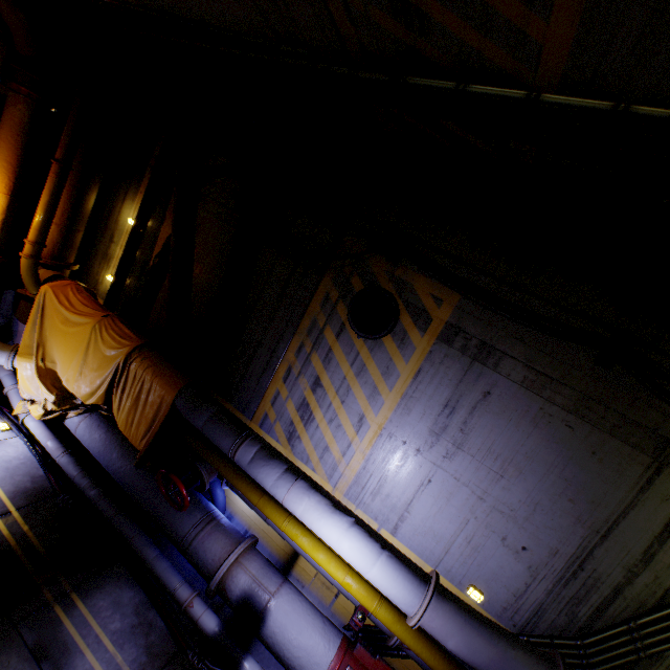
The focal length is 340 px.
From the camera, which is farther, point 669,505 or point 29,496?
point 29,496

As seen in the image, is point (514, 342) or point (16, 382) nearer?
point (514, 342)

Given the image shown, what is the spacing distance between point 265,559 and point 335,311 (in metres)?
3.98

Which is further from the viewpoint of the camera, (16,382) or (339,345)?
(16,382)

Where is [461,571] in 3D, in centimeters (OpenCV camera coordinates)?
(179, 335, 475)

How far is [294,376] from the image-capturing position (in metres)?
5.80

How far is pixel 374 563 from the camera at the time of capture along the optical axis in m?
4.00

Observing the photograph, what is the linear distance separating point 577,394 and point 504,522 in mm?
1984

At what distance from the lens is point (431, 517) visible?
491cm

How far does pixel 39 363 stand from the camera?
19.8 feet

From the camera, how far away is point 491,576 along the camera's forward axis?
4.60 meters

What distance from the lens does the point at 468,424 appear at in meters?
4.73

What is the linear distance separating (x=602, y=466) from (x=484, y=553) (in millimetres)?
1934

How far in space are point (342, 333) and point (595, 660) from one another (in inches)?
205

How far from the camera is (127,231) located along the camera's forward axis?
7465 mm

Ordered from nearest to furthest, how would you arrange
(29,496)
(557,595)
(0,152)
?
1. (557,595)
2. (29,496)
3. (0,152)

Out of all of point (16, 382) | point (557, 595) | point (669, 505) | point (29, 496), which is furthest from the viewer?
point (16, 382)

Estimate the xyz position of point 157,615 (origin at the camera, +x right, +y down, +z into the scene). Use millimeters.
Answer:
(-2373, 3745, 4480)

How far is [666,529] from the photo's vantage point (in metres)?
3.90

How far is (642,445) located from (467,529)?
7.88 feet

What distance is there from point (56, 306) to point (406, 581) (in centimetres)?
725

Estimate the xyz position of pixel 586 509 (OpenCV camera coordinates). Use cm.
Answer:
(315, 218, 419)

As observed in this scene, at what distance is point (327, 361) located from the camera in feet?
18.3
